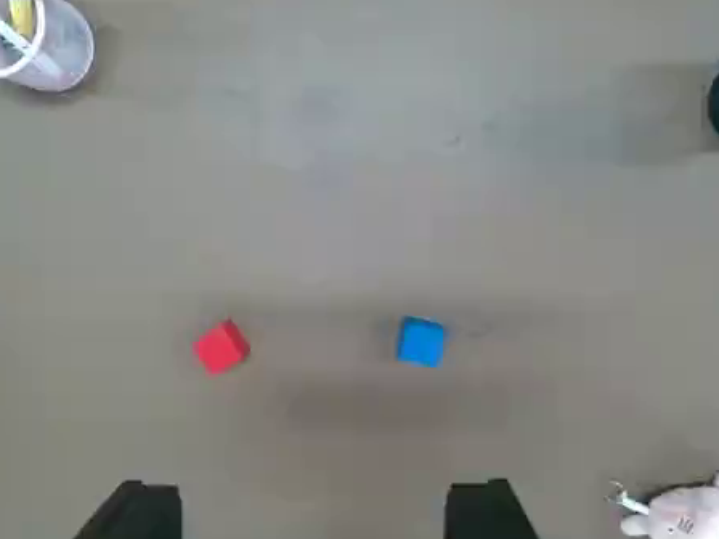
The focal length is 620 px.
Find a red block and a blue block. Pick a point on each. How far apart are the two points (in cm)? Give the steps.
Red block: at (222, 347), depth ≈ 56.4 cm
Blue block: at (422, 337), depth ≈ 56.6 cm
Offset in the image plane ≈ 18.2 cm
Depth offset = 56.6 - 56.4 = 0.2 cm
Total distance = sqrt(offset in the image plane^2 + depth offset^2) = sqrt(18.2^2 + 0.2^2) = 18.2 cm
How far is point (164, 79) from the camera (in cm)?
56.0
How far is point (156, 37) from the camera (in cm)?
55.4
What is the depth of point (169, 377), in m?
0.61
